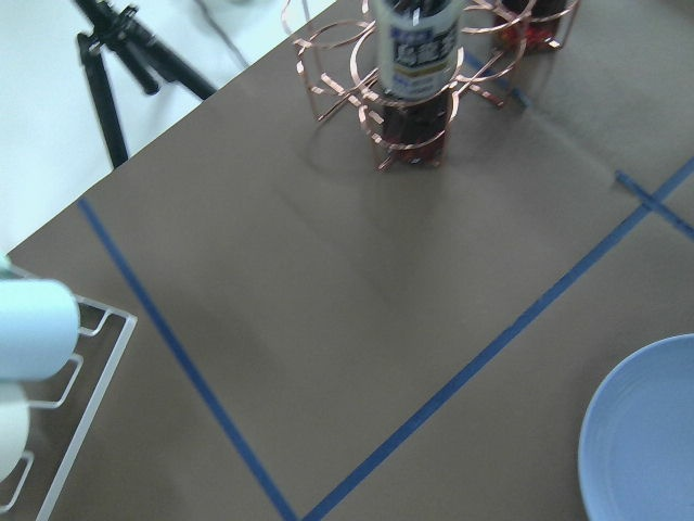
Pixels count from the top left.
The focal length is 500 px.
Q: In this picture, how far from the camera is point 419,210 in millimetres? Roughly is fine.
A: 468 mm
Q: Is the distance from the camera to point 129,372 smaller than the distance from the camera to point 655,352? (yes/no)
A: no
Q: Depth estimate for point 68,220, please. Give it in millimetres. Roughly is fine.
A: 521 mm
Q: Please estimate how far point 419,210 lies from point 68,220. Give it in millimetres. Roughly is fine.
A: 358 mm
Q: is point 490,135 more distant from the lens than point 153,40
(yes/no)
A: no
